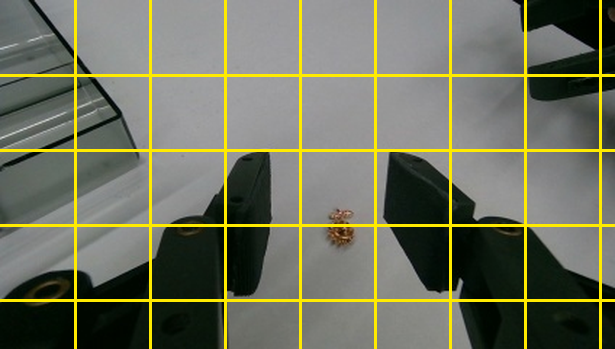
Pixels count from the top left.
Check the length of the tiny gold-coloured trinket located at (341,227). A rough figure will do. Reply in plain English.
Looks like 2 cm.
